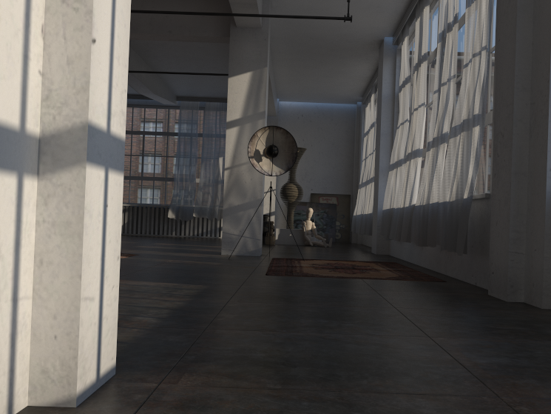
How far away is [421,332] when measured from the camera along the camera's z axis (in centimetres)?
333

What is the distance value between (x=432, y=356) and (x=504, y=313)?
66.0 inches

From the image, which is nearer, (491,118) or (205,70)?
(491,118)

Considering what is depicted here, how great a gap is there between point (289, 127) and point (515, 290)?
14424mm

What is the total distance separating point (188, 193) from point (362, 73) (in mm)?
6246

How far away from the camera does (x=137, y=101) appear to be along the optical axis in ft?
62.5

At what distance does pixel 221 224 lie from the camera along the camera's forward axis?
18.6m

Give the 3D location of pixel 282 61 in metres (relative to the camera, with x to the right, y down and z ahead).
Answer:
(0.16, -3.12, 14.06)

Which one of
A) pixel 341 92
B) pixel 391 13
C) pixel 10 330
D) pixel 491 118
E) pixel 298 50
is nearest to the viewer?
pixel 10 330

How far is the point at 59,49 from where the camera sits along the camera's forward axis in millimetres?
1873

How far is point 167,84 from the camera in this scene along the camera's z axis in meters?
17.2

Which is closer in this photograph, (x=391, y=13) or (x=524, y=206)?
(x=524, y=206)

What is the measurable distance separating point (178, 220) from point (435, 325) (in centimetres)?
1545

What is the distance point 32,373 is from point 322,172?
56.4ft

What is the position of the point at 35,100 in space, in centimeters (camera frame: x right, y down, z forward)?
(-66, -29, 184)

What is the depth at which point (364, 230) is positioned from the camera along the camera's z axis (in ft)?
46.2

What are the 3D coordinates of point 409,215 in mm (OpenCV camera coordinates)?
(1839, 112, 8929)

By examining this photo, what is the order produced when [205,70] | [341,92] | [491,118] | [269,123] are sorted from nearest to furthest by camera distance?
1. [491,118]
2. [205,70]
3. [341,92]
4. [269,123]

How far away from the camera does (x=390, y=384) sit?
86.9 inches

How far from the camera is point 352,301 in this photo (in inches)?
179

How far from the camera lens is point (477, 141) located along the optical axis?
5961 mm

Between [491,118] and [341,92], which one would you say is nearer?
[491,118]

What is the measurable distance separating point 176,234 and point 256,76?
938cm
